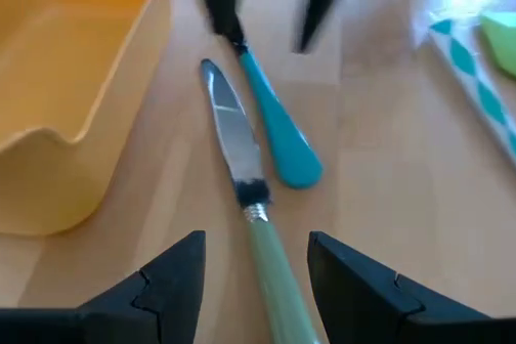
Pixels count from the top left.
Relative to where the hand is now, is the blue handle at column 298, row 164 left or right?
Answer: My answer: right.
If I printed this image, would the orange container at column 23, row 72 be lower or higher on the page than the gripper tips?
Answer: The orange container at column 23, row 72 is higher in the image.
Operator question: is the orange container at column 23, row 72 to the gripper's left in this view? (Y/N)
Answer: Y
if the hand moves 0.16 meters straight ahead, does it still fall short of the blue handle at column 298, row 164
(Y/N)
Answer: N
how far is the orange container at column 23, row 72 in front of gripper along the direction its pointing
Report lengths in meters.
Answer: Still 0.145 meters.
